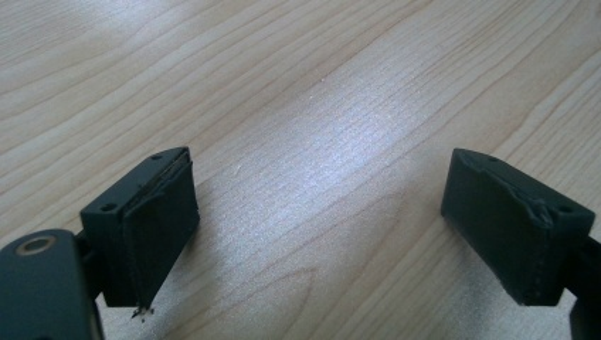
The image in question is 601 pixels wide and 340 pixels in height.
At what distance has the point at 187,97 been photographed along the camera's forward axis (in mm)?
120

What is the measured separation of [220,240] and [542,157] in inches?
4.68

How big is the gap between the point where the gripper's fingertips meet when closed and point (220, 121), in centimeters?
4.5

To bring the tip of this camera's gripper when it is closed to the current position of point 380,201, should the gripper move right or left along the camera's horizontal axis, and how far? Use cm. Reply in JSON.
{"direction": "right", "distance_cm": 1.7}

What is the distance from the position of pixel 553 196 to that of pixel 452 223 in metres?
0.031

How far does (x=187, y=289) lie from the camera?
9.2 cm

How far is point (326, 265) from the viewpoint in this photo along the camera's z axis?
0.313ft

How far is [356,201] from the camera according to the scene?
0.342ft

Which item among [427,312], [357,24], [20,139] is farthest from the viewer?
[357,24]

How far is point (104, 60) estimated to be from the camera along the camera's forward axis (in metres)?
0.127

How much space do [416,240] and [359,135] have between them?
42mm

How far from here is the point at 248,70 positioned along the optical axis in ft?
0.415

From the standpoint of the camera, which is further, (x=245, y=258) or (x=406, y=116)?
(x=406, y=116)

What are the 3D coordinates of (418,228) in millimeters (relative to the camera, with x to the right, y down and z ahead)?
(39, 19, 101)

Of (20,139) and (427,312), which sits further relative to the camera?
(20,139)

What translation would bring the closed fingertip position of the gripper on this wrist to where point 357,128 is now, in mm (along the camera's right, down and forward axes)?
(12, -18, 5)

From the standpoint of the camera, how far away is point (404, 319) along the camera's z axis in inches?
3.52

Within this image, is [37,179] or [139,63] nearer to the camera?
[37,179]

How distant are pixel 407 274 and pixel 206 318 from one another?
0.062 metres

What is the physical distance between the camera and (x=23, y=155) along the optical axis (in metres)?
0.108

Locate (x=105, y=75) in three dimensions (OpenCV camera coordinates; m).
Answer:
(-0.079, -0.038, 0.124)

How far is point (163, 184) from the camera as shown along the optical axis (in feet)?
0.245

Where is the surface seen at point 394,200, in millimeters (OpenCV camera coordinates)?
(32, 10, 105)

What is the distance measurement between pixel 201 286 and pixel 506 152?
0.380 feet

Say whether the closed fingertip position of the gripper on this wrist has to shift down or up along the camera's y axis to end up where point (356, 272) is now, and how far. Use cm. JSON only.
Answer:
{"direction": "down", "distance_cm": 3.0}

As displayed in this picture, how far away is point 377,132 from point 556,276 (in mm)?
68

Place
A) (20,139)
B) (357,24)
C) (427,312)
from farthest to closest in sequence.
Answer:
1. (357,24)
2. (20,139)
3. (427,312)
